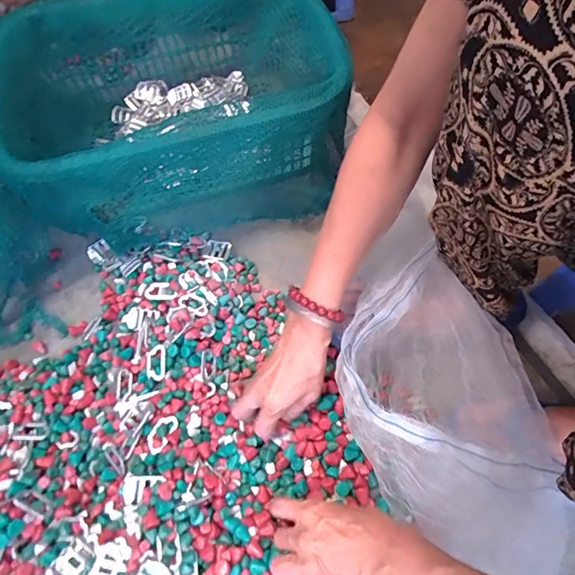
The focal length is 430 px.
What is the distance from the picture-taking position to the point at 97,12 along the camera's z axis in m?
0.627

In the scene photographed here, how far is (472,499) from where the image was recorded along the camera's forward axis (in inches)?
13.46

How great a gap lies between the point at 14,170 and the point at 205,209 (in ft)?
0.821

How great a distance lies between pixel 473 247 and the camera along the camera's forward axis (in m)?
0.324

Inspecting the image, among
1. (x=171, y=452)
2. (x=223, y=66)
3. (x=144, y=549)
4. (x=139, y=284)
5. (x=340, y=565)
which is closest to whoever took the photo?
(x=340, y=565)

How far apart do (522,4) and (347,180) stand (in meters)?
0.210

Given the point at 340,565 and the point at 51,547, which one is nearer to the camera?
the point at 340,565

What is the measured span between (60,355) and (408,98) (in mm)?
495

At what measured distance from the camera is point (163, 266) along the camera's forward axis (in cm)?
58.3

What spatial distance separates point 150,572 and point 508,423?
0.365 meters

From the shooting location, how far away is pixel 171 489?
0.441 metres

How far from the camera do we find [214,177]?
0.632m

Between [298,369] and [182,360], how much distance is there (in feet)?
0.564

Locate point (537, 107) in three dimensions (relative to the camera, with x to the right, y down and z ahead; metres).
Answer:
(0.119, -0.086, 0.197)

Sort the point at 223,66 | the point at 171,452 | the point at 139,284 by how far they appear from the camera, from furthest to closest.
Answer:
the point at 223,66, the point at 139,284, the point at 171,452

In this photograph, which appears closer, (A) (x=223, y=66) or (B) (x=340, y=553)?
(B) (x=340, y=553)

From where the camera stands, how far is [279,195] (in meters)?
0.693

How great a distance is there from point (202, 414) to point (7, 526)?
0.645 feet

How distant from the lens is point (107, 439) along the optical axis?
0.495 m

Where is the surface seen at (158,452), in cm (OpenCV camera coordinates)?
(-13.4, 17.3, 46.8)

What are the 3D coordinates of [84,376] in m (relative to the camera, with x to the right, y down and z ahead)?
(-0.239, 0.105, 0.530)

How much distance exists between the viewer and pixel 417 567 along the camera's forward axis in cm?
31.2

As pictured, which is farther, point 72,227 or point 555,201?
point 72,227
